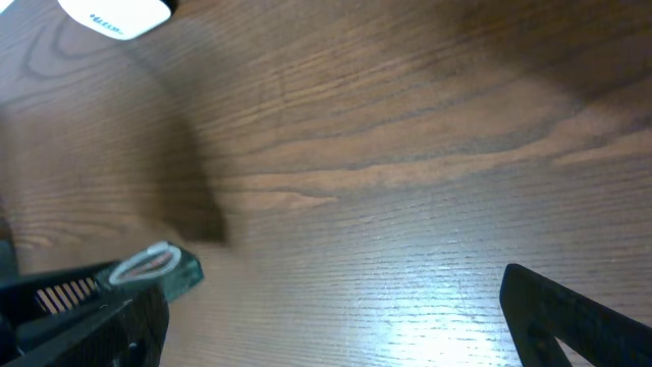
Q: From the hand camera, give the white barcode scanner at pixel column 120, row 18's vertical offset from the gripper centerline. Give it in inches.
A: 3.3 up
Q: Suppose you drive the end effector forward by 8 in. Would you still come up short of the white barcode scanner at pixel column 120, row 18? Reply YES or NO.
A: YES.
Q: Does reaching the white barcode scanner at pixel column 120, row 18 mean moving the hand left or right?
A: left
